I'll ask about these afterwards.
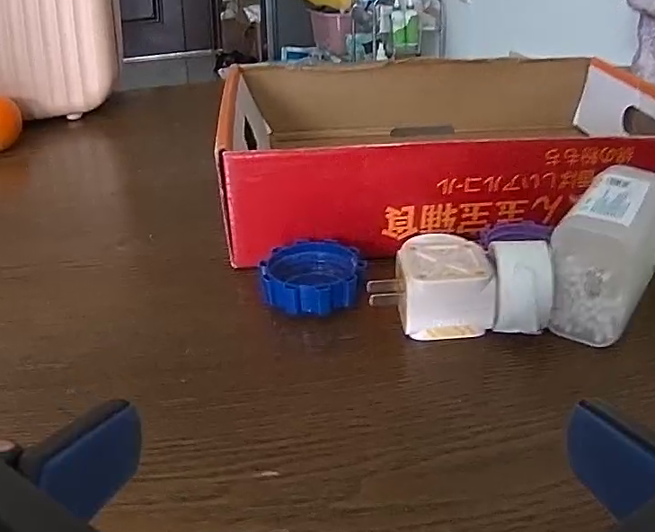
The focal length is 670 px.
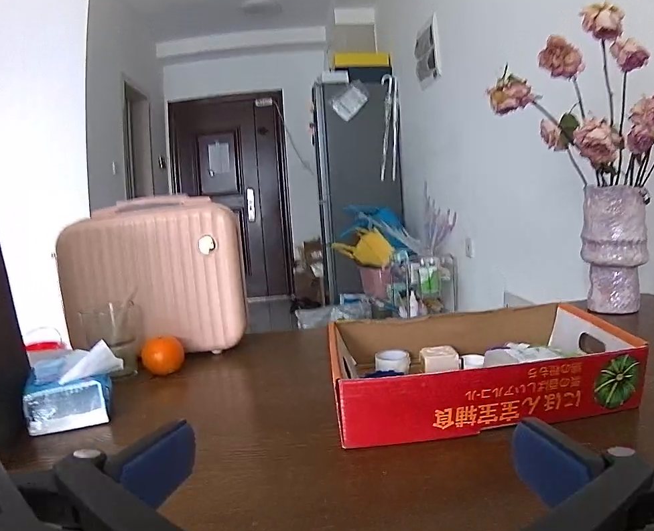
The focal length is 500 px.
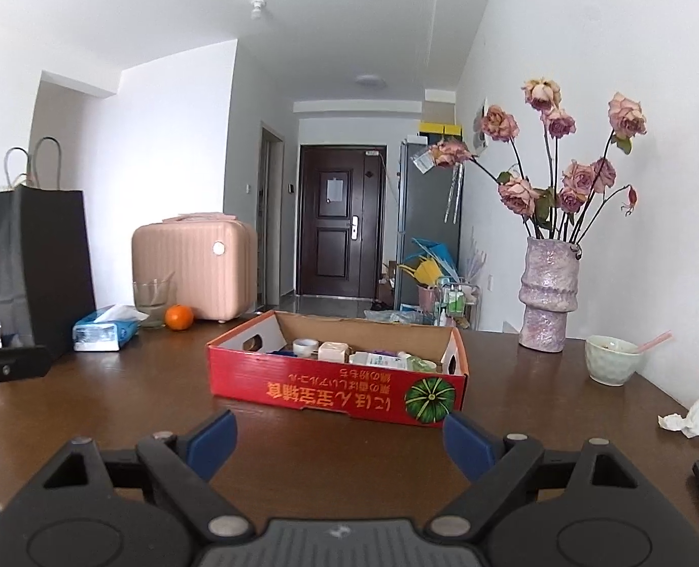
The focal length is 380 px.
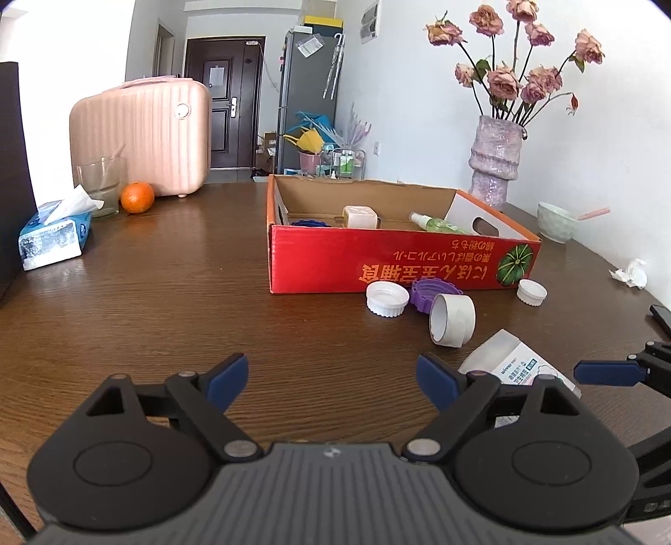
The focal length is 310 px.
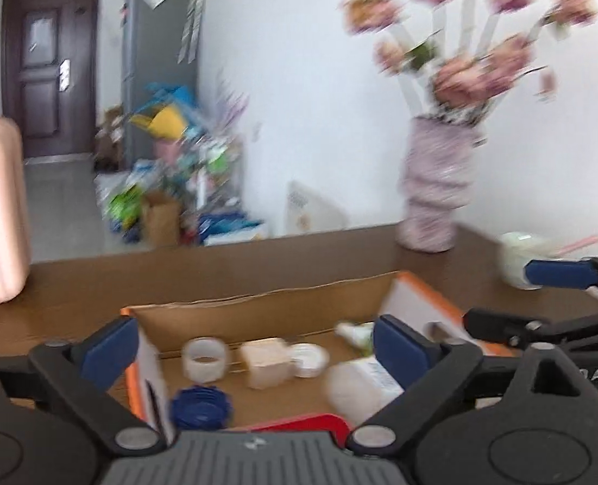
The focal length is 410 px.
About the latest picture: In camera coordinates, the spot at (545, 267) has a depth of 247 millimetres.
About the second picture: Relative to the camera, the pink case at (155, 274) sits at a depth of 744 millimetres.
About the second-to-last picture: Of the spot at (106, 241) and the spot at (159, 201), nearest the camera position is the spot at (106, 241).
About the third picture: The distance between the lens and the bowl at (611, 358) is 522 millimetres.
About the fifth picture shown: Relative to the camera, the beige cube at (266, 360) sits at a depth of 379 millimetres.
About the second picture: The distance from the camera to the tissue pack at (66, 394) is 506 millimetres.
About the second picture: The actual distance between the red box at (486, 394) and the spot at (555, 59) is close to 563 millimetres.
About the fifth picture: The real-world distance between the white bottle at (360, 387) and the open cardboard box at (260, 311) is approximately 142 millimetres.
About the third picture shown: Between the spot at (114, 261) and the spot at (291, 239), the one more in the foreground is the spot at (114, 261).
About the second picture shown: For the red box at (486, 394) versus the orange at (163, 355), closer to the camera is the red box.
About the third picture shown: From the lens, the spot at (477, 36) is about 2278 millimetres away.
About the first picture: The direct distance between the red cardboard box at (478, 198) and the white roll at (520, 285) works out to 92 millimetres.
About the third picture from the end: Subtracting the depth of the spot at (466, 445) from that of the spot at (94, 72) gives 2439 millimetres.
